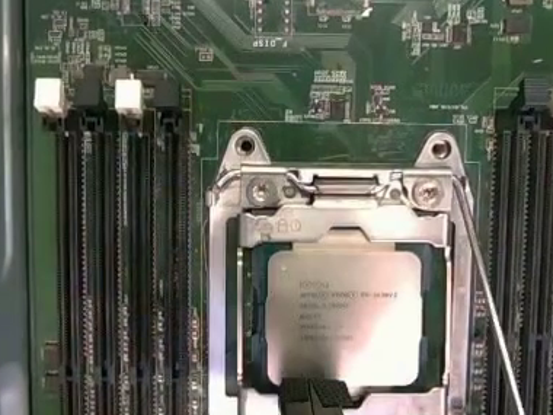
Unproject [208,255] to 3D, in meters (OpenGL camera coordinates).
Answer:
(-0.019, -0.014, -0.167)

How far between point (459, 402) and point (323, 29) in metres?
0.117

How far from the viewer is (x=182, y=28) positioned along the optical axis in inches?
6.39

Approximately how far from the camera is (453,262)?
168 mm

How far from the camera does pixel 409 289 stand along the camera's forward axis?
0.536ft

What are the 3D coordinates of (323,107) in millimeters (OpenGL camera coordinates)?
(14, 29, -165)

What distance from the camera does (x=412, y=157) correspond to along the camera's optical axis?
0.167 metres

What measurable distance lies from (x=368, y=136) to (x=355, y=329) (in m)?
0.055

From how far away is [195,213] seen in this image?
0.546ft

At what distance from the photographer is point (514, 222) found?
0.167 m

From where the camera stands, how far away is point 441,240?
0.539 ft

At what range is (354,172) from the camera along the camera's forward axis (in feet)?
0.531

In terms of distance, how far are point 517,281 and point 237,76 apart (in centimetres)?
10.1

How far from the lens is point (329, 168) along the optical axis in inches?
6.41

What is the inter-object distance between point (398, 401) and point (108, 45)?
0.131m

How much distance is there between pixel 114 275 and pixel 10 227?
3.2 centimetres

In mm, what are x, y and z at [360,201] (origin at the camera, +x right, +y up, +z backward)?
(23, 2, -162)

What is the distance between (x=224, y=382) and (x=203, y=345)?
0.041 feet
